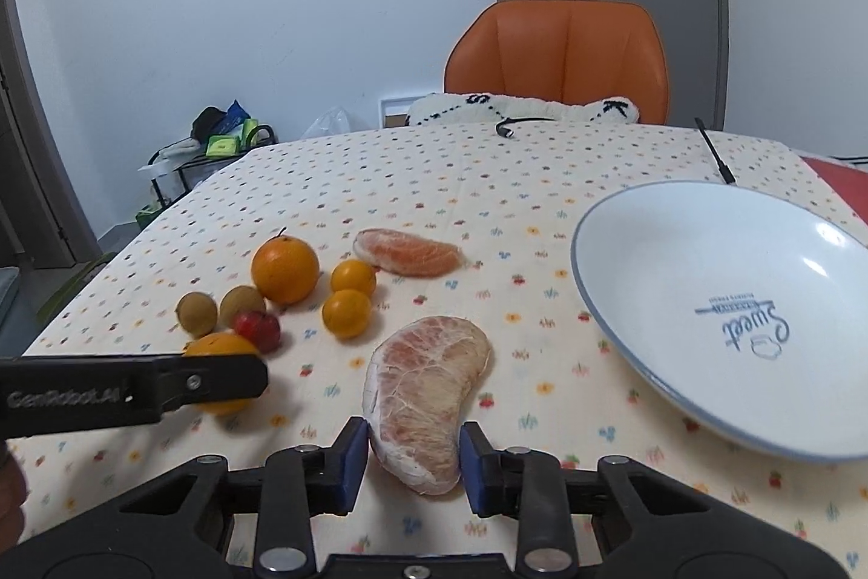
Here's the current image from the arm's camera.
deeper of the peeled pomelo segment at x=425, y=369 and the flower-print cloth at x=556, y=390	The flower-print cloth.
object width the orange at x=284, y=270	4 cm.
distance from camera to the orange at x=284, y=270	24 cm.
